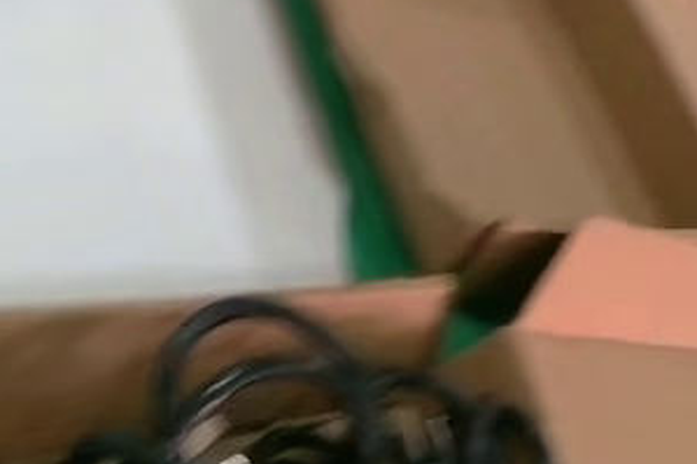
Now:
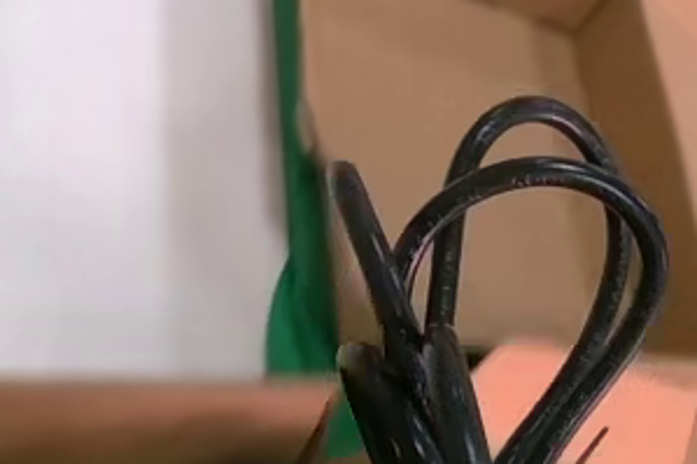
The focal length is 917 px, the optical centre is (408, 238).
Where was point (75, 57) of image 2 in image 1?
[106, 35]
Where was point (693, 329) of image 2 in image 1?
out of view
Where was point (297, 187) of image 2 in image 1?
[343, 129]
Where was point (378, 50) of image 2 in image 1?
[375, 2]
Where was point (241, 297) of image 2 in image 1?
[317, 235]
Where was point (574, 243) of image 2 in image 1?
[589, 156]
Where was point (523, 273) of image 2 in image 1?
[553, 187]
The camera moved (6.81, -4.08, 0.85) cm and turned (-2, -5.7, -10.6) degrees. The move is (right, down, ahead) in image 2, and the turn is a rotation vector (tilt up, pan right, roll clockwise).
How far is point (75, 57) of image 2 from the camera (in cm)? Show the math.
Same point in image 1: (106, 35)
Lens distortion: small
With the camera's turn undone = (106, 35) rotated by (2, 5.7, 10.6) degrees = (246, -36)
Parallax in x = 246 - 75 = 171 px
Pixels from centre = 246 - 408 = -162 px
Depth = (focal length * move right - pixels from centre * move ahead) / parallax = (917 * 6.81 - (-162) * 0.85) / 171 = (6244.77 - (-137.7)) / 171 = 6382.47 / 171 = 37.3 cm
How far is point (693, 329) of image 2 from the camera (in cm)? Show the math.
Same point in image 1: out of view, so can't triangulate
Depth ~ 44.1 cm
